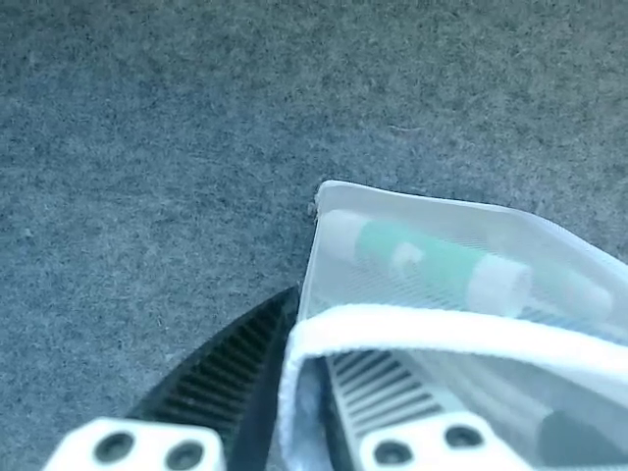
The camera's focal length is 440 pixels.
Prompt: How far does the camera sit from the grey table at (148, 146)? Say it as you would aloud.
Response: Twenty-eight centimetres

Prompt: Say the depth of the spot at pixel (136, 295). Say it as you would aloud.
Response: Twenty-eight centimetres

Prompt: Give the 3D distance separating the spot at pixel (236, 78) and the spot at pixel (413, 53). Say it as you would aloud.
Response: Eleven centimetres

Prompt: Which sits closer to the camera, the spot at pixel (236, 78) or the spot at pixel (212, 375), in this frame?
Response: The spot at pixel (212, 375)

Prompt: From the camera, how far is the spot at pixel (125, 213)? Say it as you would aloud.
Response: Twenty-eight centimetres

